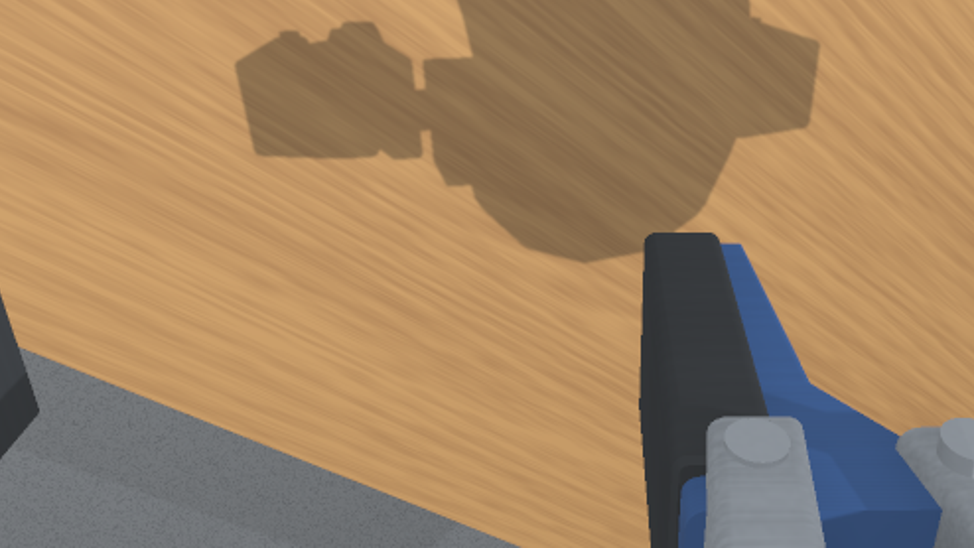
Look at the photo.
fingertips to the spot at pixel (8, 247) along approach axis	14 cm.
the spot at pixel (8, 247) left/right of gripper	Left.
